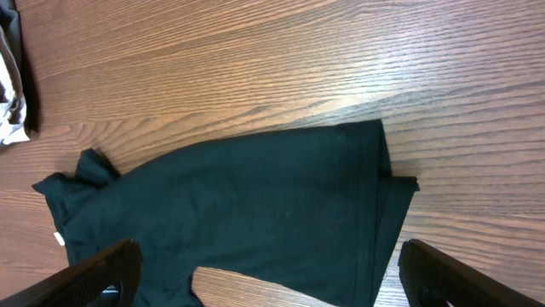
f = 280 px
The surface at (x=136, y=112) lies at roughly 41.2 cm from the camera.
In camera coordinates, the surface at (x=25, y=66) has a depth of 50.3 cm.
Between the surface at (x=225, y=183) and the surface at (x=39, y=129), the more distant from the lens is the surface at (x=39, y=129).
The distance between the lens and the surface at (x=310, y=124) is 31.2 cm.
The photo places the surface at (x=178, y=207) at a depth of 39.2 cm.
